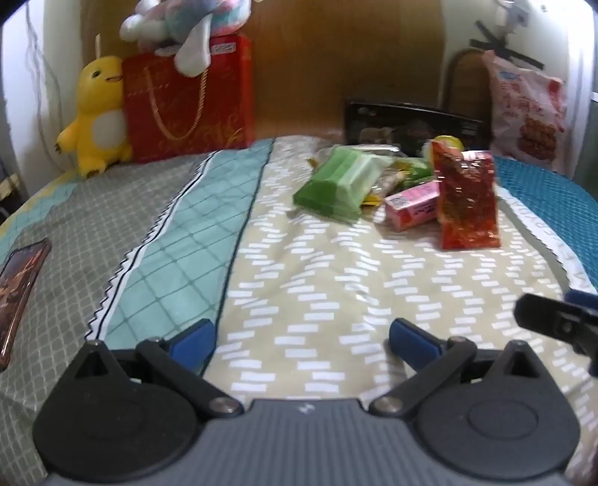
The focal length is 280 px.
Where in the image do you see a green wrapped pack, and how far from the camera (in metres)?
(336,183), 0.223 metres

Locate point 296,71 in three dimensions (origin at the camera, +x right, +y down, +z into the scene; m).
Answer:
(-0.016, -0.334, 0.429)

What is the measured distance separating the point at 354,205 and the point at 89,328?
0.219 metres

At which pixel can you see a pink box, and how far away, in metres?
(413,204), 0.210 metres

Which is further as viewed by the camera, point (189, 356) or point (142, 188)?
point (142, 188)

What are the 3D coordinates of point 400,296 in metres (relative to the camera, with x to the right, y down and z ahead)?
(0.060, 0.028, 0.165)

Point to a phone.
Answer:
(21, 292)

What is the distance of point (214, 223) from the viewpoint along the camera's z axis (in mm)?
232

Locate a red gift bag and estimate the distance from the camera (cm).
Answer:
(187, 101), 35.2 cm

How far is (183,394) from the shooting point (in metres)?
0.062

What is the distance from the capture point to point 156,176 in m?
0.330

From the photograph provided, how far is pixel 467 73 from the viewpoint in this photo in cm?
39.5

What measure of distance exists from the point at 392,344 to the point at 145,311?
5.88 inches

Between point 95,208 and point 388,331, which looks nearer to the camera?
point 388,331

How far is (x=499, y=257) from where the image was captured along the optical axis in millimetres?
190

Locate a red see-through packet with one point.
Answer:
[467, 200]

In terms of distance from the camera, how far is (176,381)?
2.57 inches

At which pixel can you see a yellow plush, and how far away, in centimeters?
(99, 112), 32.3 centimeters

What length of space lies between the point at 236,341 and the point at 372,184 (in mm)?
172

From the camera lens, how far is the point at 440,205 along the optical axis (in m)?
0.204

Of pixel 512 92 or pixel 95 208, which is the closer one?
pixel 95 208

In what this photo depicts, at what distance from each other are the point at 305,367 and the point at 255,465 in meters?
0.089

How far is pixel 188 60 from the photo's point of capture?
27.8cm
